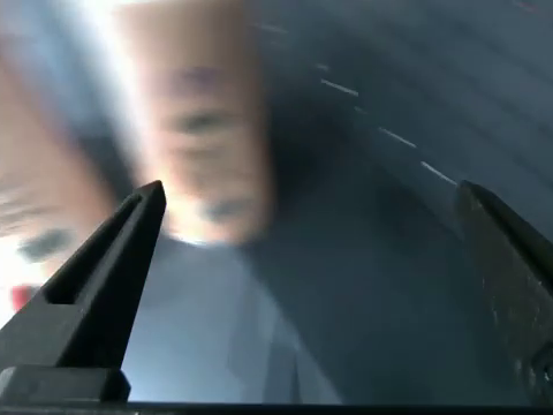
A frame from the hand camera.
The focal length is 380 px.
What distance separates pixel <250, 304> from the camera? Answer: 0.261 meters, roughly.
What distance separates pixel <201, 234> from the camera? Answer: 0.280 meters, roughly.
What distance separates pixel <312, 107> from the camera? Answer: 0.370 meters, roughly.
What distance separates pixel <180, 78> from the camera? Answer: 0.181 meters, roughly.
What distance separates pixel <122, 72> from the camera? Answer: 0.173 meters, roughly.
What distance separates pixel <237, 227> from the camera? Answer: 0.283 meters, roughly.
